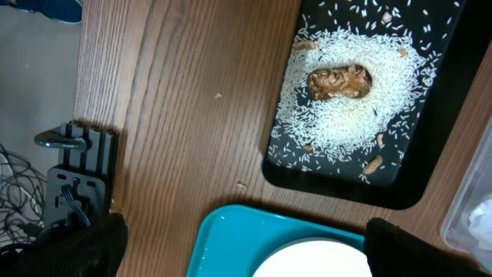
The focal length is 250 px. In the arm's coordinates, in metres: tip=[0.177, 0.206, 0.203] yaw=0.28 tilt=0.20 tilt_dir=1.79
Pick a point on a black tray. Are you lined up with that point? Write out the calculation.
Black tray: at (395, 191)
Going straight down, the gripper lands at: (243, 122)
Error right in the image ≈ 0.188 m
Error up in the image ≈ -0.083 m
Image right, in the arm's axes = (cos(yaw), sin(yaw)) = (cos(0.28), sin(0.28)) = (0.961, 0.276)
Image up, in the arm's axes = (-sin(yaw), cos(yaw)) = (-0.276, 0.961)
Move = error right × image right + error up × image up = 0.188 × (0.961, 0.276) + (-0.083) × (-0.276, 0.961) = (0.204, -0.028) m
Target = tip + move = (0.177, 0.206) + (0.204, -0.028) = (0.381, 0.178) m
Length of the move = √(0.204² + (-0.028)²) = 0.206 m
Lined up (within 0.02 m)? 0.206 ≥ 0.02, so no
